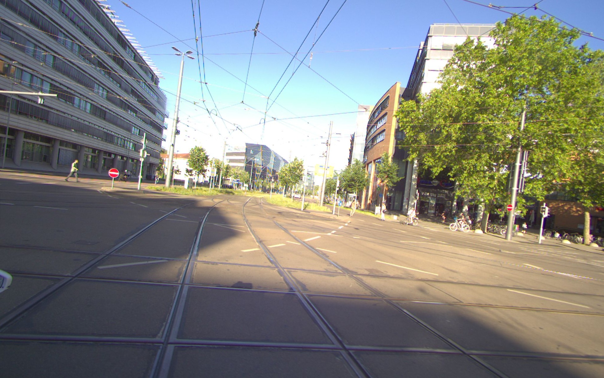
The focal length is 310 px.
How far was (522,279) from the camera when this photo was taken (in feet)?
26.5

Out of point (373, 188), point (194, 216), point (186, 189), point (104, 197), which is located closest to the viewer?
point (194, 216)

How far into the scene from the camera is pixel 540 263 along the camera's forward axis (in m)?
12.0

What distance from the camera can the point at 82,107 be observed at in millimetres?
45133

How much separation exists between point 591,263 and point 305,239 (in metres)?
14.2

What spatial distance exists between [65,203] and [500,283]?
14160 mm

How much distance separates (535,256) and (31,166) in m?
49.6

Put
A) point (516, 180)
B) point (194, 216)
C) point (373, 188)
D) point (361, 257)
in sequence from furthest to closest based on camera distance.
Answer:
point (373, 188)
point (516, 180)
point (194, 216)
point (361, 257)

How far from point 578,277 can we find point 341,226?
379 inches

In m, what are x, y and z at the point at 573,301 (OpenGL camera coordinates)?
(5.57, -2.07, -6.41)

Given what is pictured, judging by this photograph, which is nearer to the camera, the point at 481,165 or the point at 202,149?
the point at 481,165

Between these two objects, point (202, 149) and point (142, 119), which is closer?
point (202, 149)

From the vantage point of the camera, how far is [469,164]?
29.6 meters

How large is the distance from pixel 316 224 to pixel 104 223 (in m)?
10.1

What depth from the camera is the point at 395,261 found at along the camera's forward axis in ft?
27.0

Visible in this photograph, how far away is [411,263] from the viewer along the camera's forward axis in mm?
8227

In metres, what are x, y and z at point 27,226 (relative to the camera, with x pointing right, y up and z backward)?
(-5.76, -0.59, -6.48)

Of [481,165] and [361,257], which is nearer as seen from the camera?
[361,257]

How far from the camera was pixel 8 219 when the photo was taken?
7099 mm

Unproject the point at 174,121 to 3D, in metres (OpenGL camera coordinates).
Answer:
(-13.64, 7.76, -32.76)

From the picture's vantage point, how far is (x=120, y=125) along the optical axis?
189 ft

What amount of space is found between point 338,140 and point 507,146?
17.0 metres

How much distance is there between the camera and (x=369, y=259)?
7997 millimetres
